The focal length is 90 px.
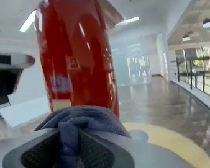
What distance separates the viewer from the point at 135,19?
3.691 metres

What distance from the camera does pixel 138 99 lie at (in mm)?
3076

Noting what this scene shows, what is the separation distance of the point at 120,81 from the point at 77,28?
5.603 meters

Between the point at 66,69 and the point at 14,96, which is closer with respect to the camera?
the point at 66,69

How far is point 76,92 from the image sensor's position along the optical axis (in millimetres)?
123

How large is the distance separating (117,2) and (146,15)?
6.078ft

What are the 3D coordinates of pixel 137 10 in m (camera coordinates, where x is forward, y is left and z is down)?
(4.087, -1.836, -3.450)

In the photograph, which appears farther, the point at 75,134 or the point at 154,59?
the point at 154,59

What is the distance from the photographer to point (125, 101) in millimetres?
2974

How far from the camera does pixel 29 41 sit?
2.905 metres

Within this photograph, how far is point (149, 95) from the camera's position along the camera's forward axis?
3.298m

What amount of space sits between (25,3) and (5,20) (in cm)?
120.3

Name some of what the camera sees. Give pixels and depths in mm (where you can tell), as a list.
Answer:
- extinguisher (74, 55): 113 mm
- cloth (81, 117)

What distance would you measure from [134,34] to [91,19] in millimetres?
5749

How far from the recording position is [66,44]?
0.366ft

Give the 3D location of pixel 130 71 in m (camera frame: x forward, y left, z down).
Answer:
(5.417, -1.434, -0.670)

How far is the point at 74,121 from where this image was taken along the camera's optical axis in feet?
0.304

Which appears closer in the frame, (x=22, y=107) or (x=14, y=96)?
(x=22, y=107)
